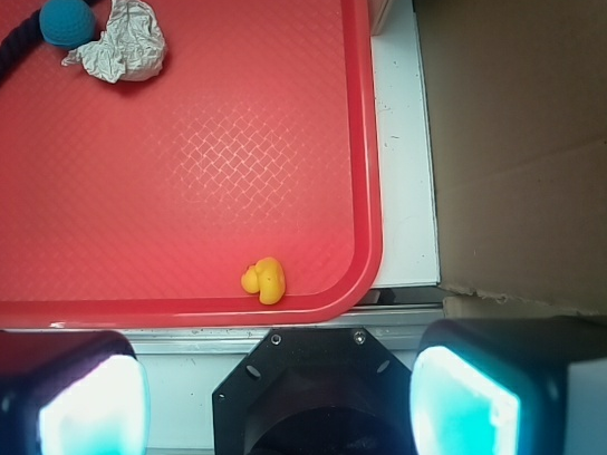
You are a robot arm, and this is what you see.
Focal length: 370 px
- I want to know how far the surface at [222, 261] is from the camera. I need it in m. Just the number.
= 0.270
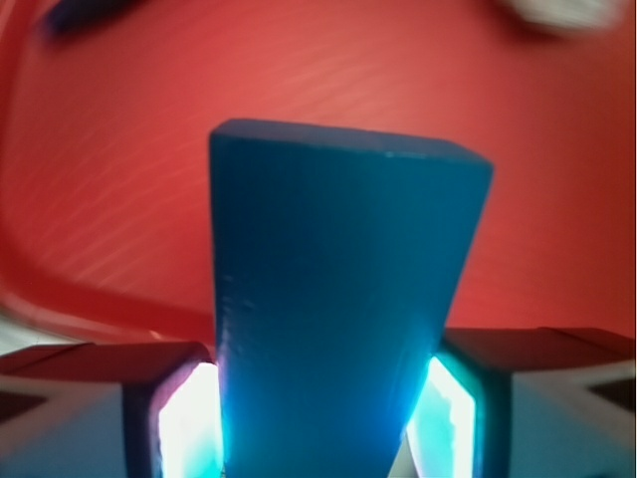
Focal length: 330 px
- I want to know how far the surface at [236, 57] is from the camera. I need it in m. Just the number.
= 0.139
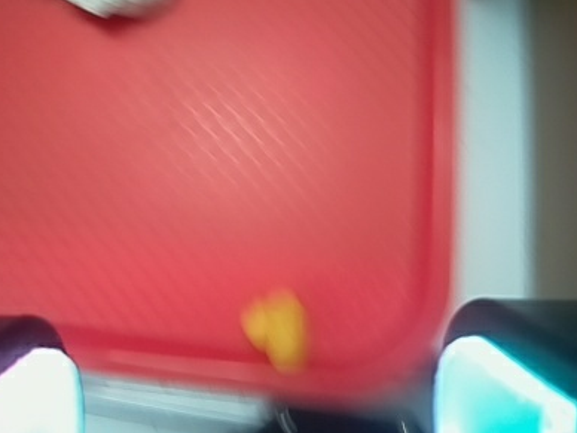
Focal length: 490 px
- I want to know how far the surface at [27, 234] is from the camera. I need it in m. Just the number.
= 0.250
